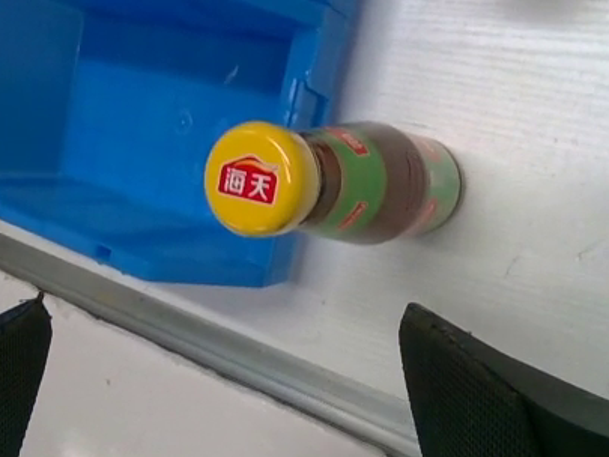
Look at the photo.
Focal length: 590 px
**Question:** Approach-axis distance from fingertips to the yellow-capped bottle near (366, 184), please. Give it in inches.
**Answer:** Estimated 2.4 in.

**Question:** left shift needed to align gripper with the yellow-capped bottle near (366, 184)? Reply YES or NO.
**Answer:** NO

